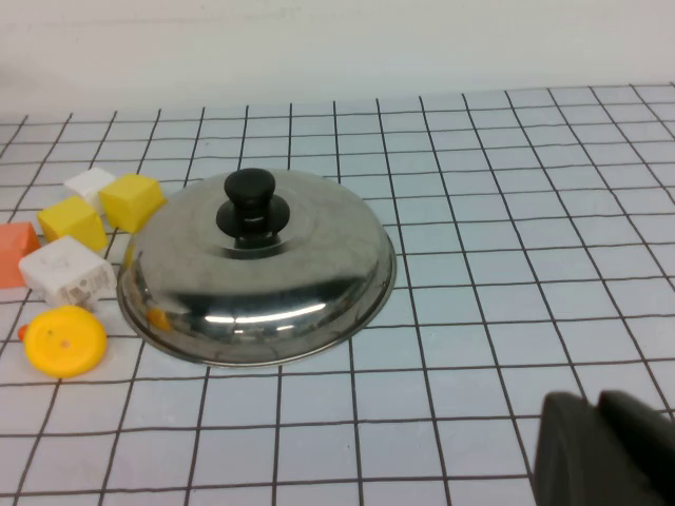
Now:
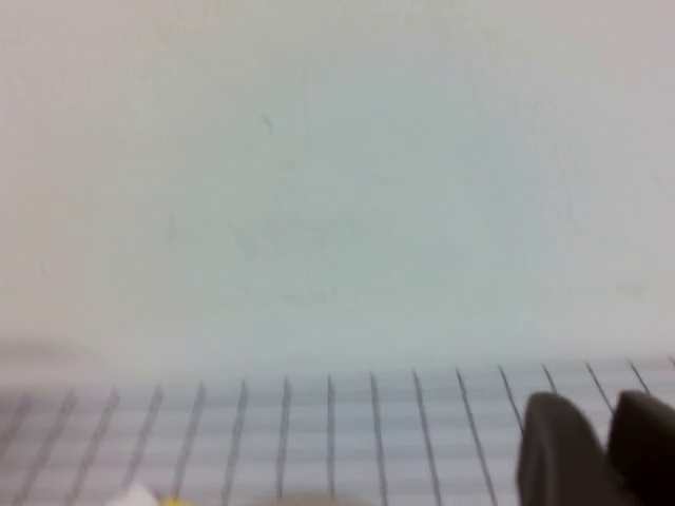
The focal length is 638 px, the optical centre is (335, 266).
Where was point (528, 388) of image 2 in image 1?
[490, 109]
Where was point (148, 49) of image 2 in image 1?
out of view
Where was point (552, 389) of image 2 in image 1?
[512, 111]
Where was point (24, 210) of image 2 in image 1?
out of view
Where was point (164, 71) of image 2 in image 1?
out of view
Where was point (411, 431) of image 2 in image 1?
[371, 144]
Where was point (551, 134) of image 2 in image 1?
out of view
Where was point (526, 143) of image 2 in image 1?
out of view
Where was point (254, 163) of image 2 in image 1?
out of view
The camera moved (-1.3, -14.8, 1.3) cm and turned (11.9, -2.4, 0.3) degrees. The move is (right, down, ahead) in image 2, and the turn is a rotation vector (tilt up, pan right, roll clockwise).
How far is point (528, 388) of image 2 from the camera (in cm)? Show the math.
Same point in image 1: (490, 109)
Lens distortion: small
With the camera's turn undone = (490, 109) rotated by (-11.9, 2.4, -0.3) degrees = (513, 243)
Disparity in y = 243 - 388 = -145 px
Pixels from centre = 243 - 266 = -23 px
Depth = (focal length * move down - pixels from centre * move ahead) / disparity = (638 * (-14.8) - (-23) * 1.3) / (-145) = (-9442.4 - (-29.9)) / (-145) = -9412.5 / (-145) = 64.9 cm
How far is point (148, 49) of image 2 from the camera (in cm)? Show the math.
Same point in image 1: out of view, so can't triangulate
Estimated depth ≈ 51.2 cm
